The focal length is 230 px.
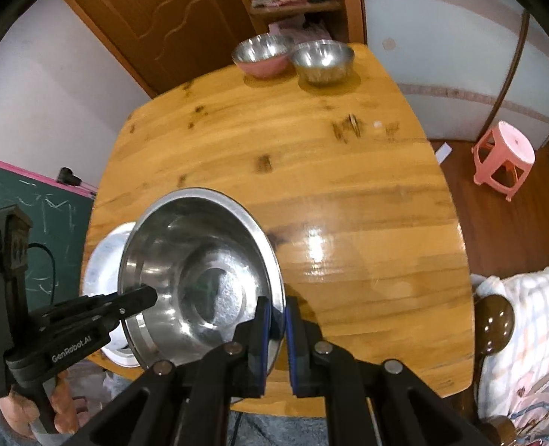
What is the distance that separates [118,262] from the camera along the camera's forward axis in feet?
1.001

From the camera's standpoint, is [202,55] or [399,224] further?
[202,55]

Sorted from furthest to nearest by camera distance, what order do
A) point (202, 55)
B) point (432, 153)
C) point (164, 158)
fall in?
point (202, 55) > point (164, 158) > point (432, 153)

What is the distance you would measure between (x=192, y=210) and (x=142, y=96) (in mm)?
1646

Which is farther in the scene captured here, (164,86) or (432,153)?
(164,86)

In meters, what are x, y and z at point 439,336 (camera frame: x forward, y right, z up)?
(0.172, 0.175, -0.115)

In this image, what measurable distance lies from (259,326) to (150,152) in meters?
0.443

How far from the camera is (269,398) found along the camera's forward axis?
19.5 centimetres

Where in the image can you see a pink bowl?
[261,57]

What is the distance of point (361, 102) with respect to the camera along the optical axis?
0.307 m

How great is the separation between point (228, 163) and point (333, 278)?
0.217 m

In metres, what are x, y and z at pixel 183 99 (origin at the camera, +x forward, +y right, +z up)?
(0.449, -0.209, 0.293)

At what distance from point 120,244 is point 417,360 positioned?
0.428 metres

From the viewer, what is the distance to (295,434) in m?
0.170

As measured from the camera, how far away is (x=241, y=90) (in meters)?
0.395

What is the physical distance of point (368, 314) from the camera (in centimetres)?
20.4

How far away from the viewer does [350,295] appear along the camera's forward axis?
0.217 metres

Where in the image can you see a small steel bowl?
(321, 61)

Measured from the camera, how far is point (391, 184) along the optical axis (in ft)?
0.812
